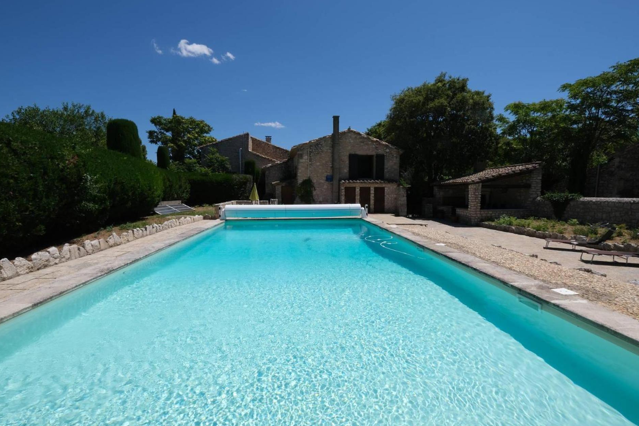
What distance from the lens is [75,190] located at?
7470 mm

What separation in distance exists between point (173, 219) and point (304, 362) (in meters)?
11.3

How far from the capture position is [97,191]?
7.95 m

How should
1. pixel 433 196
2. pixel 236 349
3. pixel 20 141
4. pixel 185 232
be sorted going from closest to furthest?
1. pixel 236 349
2. pixel 20 141
3. pixel 185 232
4. pixel 433 196

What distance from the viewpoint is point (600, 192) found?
16995 mm

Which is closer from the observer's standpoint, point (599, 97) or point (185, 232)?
point (185, 232)

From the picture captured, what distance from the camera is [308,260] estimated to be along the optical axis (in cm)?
752

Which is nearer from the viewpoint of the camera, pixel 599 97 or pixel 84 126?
pixel 599 97

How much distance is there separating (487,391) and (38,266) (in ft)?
25.4

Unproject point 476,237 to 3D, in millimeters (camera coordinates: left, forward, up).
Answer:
(-5847, 10452, -900)

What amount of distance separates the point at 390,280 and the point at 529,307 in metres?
2.42

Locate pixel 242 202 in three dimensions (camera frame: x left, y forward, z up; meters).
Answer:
(5.77, 20.93, 0.82)

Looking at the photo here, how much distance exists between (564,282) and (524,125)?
22.4 metres

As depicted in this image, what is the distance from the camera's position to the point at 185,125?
1276 inches

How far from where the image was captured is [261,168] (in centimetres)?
2615

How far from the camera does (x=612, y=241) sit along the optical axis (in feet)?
27.5

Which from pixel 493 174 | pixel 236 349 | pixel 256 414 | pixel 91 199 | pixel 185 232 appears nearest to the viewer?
pixel 256 414

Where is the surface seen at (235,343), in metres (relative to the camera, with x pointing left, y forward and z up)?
(1.08, 3.56, -1.66)

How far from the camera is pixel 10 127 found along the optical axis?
593cm

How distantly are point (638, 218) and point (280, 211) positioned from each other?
14.4m

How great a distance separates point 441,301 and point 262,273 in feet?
12.4

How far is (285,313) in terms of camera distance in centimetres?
440

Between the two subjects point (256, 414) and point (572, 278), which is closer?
point (256, 414)
